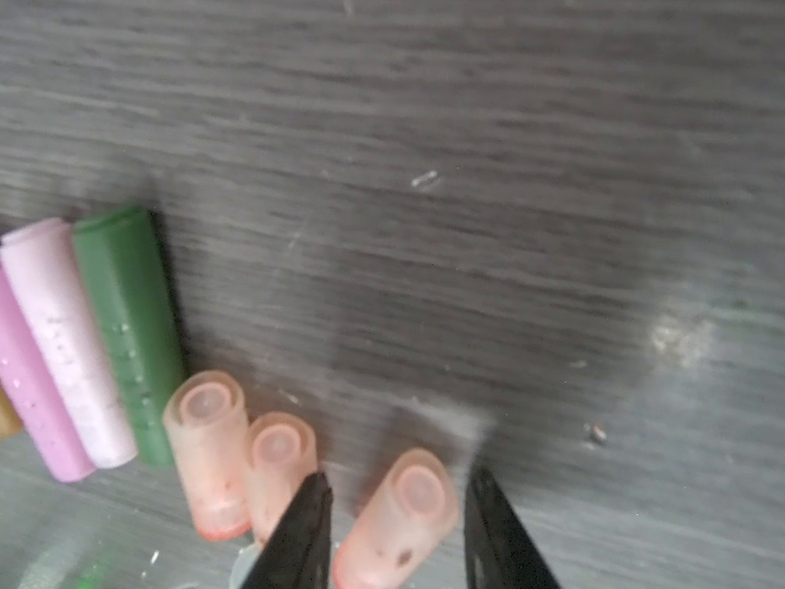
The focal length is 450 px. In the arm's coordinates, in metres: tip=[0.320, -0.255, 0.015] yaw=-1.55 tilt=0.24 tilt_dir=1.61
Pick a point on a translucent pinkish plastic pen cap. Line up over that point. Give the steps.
Translucent pinkish plastic pen cap: pixel (206, 419)
Spot straight below the gripper: (390, 505)
Gap right in the image ≈ -0.038 m
Gap up in the image ≈ 0.018 m
Image right, in the arm's axes = (cos(yaw), sin(yaw)) = (cos(-1.55), sin(-1.55)) = (0.021, -1.000)
Image up, in the arm's axes = (-sin(yaw), cos(yaw)) = (1.000, 0.021)
Move = gap right × image right + gap up × image up = -0.038 × (0.021, -1.000) + 0.018 × (1.000, 0.021) = (0.017, 0.038) m
Target = tip + move = (0.320, -0.255) + (0.017, 0.038) = (0.337, -0.217) m
Length of the move = √(0.017² + 0.038²) = 0.042 m
Lined up to begin with (within 0.02 m)? 0.042 ≥ 0.02, so no
